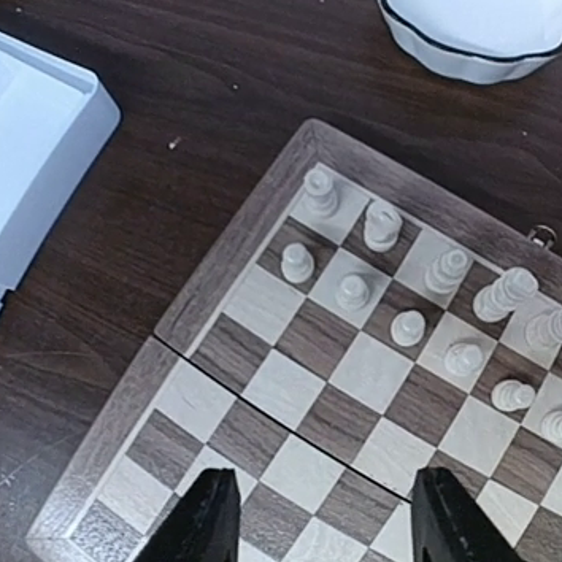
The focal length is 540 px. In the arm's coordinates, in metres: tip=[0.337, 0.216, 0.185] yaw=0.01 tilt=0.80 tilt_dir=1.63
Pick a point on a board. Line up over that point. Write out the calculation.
Board: at (378, 404)
Where the gripper would land: (341, 449)
Gap right in the picture ≈ 0.017 m
Gap up in the picture ≈ 0.022 m
Picture right, in the arm's axes = (cos(yaw), sin(yaw)) = (cos(0.01), sin(0.01)) = (1.000, 0.010)
Picture up, in the arm's axes = (-sin(yaw), cos(yaw)) = (-0.010, 1.000)
Move = gap right × picture right + gap up × picture up = 0.017 × (1.000, 0.010) + 0.022 × (-0.010, 1.000) = (0.017, 0.022) m
New position = tip + move = (0.337, 0.216) + (0.017, 0.022) = (0.354, 0.238) m
Length of the move = √(0.017² + 0.022²) = 0.028 m
Already lined up (within 0.02 m)? 0.028 ≥ 0.02, so no
